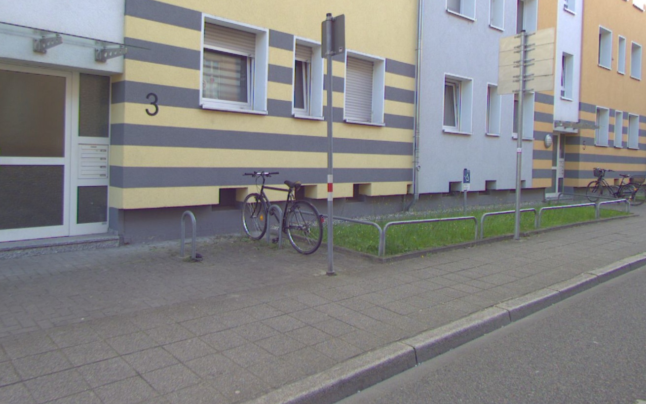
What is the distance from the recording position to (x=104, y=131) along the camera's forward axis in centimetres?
650

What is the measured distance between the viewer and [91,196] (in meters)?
6.48

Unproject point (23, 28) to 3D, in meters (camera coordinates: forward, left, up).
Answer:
(5.28, 3.49, 1.93)

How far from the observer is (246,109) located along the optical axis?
7609mm

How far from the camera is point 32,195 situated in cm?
587

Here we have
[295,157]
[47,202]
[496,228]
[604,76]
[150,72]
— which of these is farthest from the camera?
[604,76]

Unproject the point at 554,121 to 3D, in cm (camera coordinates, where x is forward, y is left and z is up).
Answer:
(1576, -713, 244)

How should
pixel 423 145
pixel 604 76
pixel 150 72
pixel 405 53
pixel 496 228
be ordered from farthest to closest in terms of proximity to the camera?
pixel 604 76 → pixel 423 145 → pixel 405 53 → pixel 496 228 → pixel 150 72

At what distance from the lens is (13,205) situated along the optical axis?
18.8 feet

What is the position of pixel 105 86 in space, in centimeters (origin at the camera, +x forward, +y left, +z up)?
(643, 300, 153)

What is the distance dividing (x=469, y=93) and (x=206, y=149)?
7.97m

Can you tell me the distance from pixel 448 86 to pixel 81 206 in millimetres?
9896

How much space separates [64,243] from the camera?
19.4 feet

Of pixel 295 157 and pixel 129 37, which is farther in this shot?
pixel 295 157

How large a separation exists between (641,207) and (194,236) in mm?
13873

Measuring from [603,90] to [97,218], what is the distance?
17950mm

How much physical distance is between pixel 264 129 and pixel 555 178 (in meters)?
12.8

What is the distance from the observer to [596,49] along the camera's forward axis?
57.6 ft

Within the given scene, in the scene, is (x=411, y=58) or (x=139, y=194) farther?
(x=411, y=58)

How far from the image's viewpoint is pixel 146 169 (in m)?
6.50

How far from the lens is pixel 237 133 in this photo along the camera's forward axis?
24.9ft

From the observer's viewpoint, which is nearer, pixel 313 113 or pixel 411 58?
pixel 313 113

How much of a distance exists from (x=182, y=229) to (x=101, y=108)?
2.05 metres
